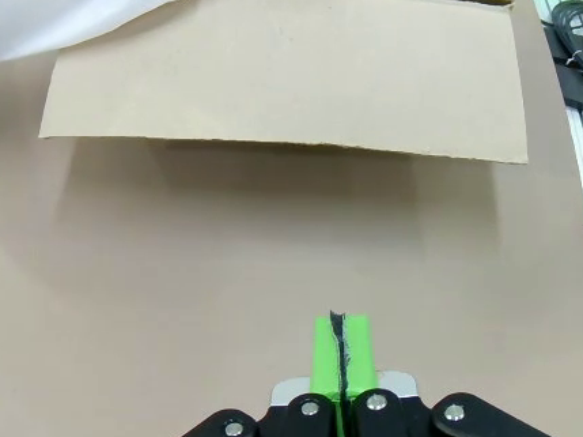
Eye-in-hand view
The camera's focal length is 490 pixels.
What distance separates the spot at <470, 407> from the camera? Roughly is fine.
10 centimetres
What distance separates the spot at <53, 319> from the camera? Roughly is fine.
33 centimetres
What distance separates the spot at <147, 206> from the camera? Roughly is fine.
37 centimetres
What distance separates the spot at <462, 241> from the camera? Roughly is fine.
36 centimetres
